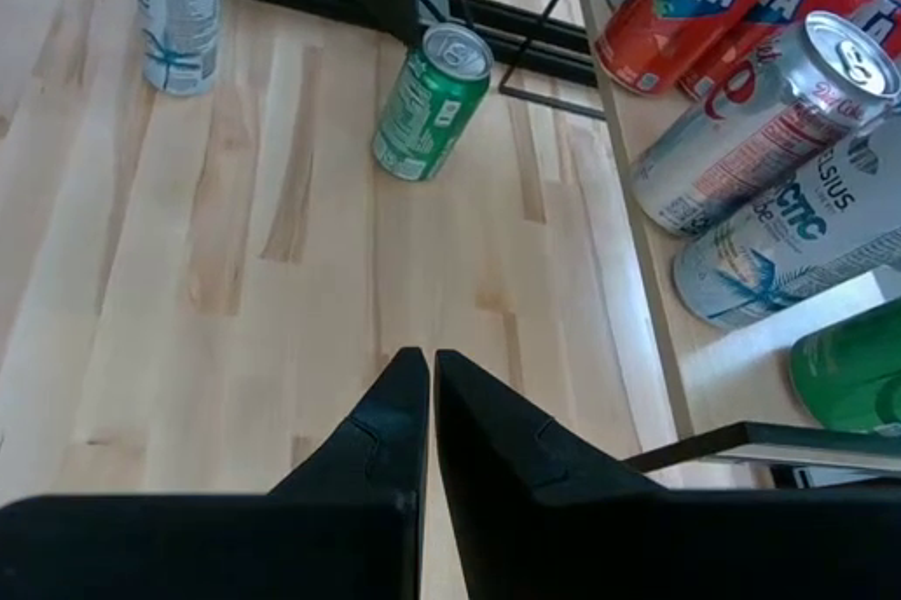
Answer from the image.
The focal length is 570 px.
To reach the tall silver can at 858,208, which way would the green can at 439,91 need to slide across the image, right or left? Right.
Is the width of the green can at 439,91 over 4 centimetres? Yes.
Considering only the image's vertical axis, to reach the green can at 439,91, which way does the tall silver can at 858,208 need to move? Up.
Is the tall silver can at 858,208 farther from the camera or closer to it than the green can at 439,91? Closer.
